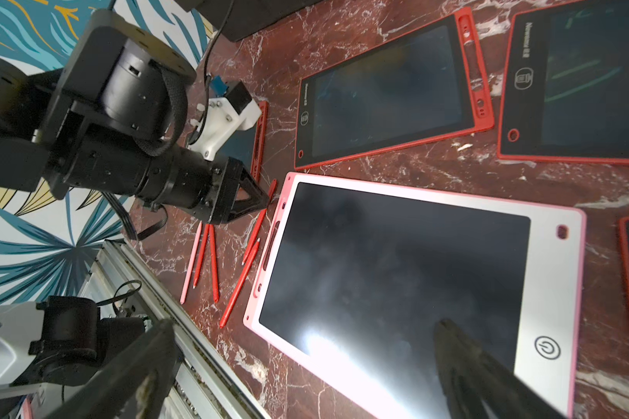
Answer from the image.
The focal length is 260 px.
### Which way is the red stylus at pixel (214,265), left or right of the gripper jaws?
left

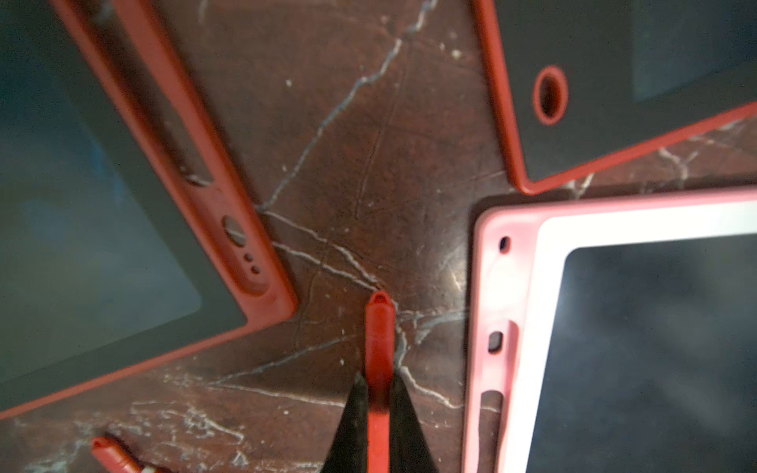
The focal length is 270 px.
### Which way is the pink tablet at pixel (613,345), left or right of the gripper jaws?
right

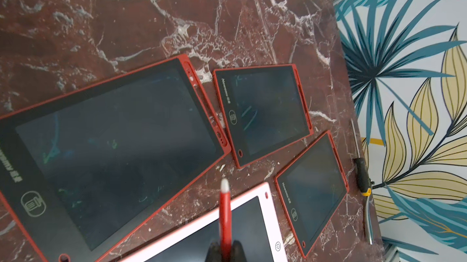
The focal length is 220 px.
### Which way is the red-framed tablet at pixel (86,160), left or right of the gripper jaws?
left

